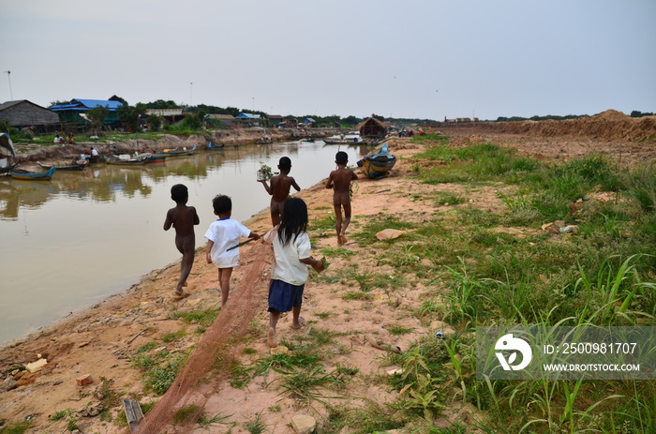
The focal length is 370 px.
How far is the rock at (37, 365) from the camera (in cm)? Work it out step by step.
Opposite edges: (26, 369), (47, 361)
Real span ~ 22.8 cm
Span in pixels = sqrt((47 - 26)**2 + (369 - 361)**2) = 22 px
Distance from the camera = focal length * real span / span in pixels = 370 * 22.8 / 22 = 383.5 cm
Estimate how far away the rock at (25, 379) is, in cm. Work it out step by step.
Opposite edges: (16, 382), (37, 374)
Real span ~ 21.0 cm
Span in pixels = sqrt((37 - 16)**2 + (382 - 374)**2) = 22 px
Distance from the camera = focal length * real span / span in pixels = 370 * 21.0 / 22 = 353.2 cm
